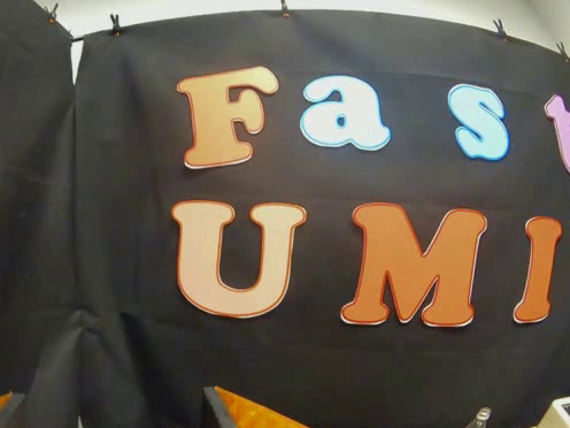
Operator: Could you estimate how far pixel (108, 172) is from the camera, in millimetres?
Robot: 994mm
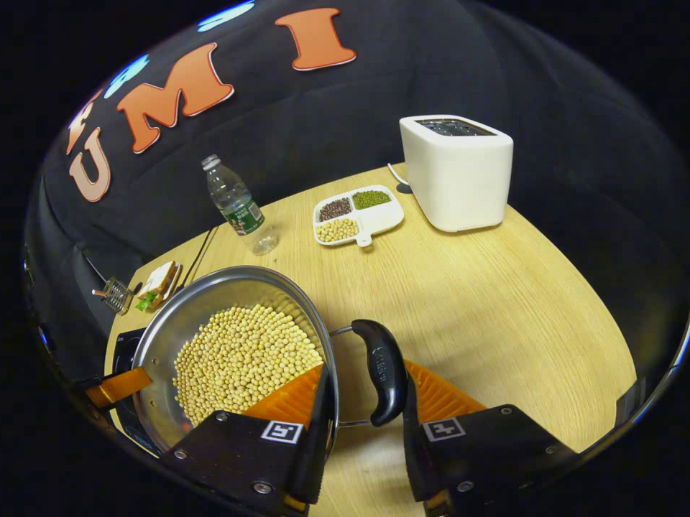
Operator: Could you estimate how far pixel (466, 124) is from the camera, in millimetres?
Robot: 274mm
